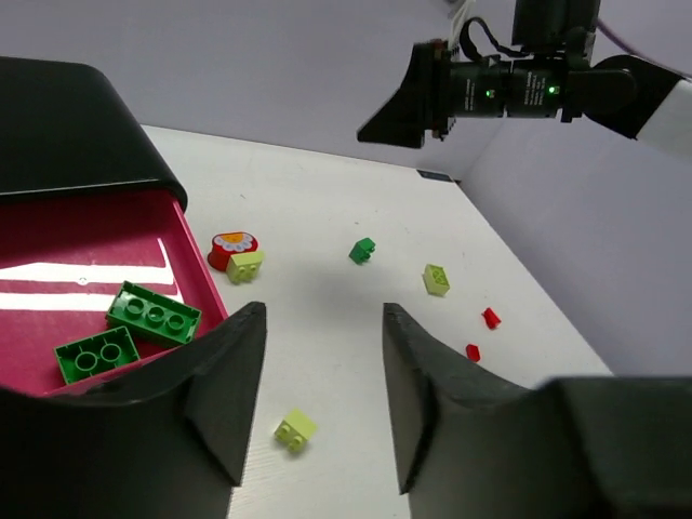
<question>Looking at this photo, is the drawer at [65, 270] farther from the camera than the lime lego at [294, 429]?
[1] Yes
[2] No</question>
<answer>2</answer>
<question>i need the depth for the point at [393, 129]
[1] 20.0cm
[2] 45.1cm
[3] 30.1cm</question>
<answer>2</answer>
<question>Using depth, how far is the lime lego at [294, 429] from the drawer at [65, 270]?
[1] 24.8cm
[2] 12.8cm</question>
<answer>1</answer>
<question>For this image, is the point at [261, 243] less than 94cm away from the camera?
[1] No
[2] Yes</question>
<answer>2</answer>
